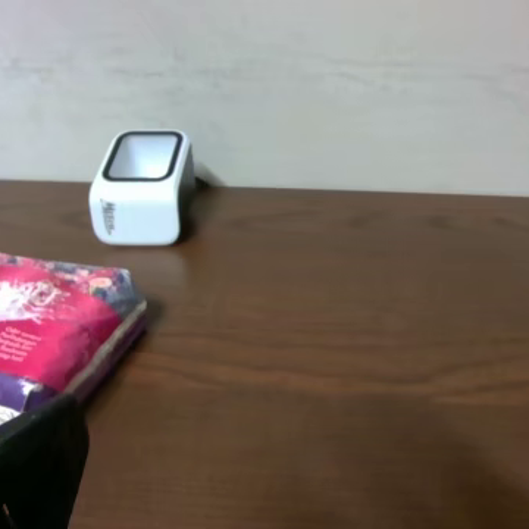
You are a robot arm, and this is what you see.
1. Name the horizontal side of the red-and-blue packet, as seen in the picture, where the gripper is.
right
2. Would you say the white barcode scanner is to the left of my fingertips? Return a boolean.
true
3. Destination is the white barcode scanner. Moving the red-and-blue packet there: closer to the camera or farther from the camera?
farther
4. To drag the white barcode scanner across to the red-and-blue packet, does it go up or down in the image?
down
